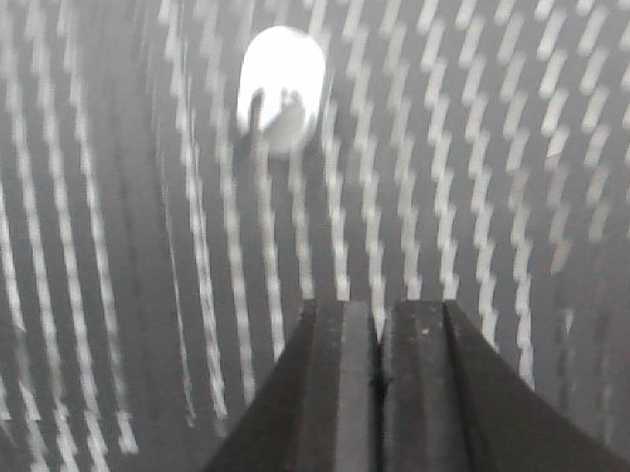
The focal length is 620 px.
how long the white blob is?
2.2 inches
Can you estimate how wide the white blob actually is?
1.5 inches
